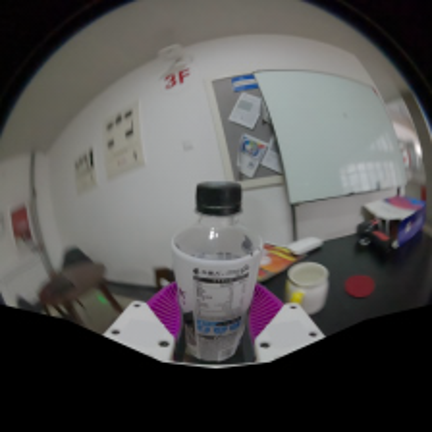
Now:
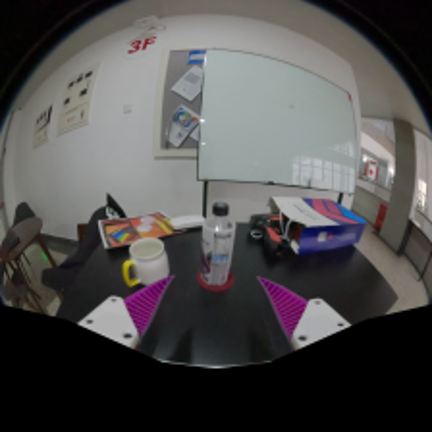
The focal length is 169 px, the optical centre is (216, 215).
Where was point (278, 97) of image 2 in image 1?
[332, 109]
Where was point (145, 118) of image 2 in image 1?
[210, 153]
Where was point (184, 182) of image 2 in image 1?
[264, 211]
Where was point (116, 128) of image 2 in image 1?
[180, 166]
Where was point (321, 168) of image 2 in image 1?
[381, 169]
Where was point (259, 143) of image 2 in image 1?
[334, 157]
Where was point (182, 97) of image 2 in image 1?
[242, 126]
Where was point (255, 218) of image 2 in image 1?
[361, 227]
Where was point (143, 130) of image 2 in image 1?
[211, 165]
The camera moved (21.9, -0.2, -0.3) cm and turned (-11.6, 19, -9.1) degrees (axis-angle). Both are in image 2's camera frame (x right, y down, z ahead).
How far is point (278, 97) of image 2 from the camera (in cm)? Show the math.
In image 1: (332, 109)
Lens distortion: too large to triangulate
Depth by eye: about 76.4 cm
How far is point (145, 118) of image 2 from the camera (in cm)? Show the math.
In image 1: (210, 153)
Lens distortion: too large to triangulate
Depth by eye: about 109.4 cm
